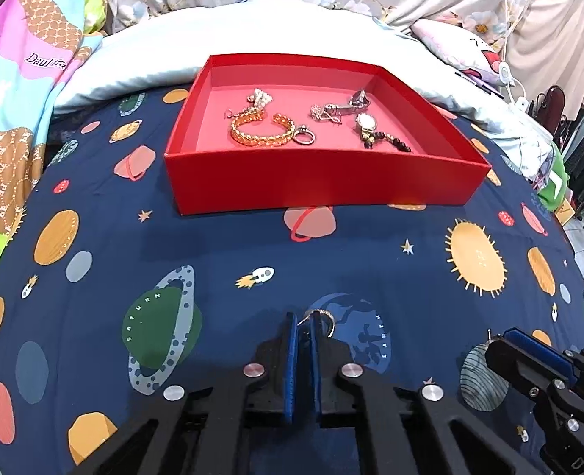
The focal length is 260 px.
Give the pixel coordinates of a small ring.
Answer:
[303,136]

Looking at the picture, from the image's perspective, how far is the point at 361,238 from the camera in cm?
16.7

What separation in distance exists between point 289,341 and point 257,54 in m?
0.33

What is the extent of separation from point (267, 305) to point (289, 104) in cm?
23.5

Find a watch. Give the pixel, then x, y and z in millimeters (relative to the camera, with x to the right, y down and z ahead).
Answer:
(366, 122), at (77, -120, 246)

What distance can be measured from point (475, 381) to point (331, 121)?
267 millimetres

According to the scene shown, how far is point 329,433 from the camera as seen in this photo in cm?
9.7

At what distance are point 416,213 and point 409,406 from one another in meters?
0.16

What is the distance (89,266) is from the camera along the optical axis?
0.13 metres

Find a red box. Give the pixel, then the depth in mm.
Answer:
(324,184), 161 mm

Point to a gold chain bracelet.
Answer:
(260, 130)

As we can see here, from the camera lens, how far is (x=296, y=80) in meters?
0.31

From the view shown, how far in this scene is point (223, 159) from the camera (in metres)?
0.13

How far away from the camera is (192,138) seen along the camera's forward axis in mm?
195

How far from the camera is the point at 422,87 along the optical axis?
1.113 feet

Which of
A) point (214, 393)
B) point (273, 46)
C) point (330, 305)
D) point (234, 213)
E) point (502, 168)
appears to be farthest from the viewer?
point (273, 46)

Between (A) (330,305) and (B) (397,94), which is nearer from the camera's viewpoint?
(A) (330,305)

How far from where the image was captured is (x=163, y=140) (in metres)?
0.22

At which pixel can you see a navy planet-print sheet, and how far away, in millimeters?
[387,252], 163 millimeters

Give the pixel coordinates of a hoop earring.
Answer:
(324, 317)

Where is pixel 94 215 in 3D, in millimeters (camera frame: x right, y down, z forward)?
(-152, -19, 158)

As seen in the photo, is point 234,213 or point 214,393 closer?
point 214,393

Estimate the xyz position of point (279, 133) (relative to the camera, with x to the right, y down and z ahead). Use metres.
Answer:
(-0.012, -0.097, 0.231)
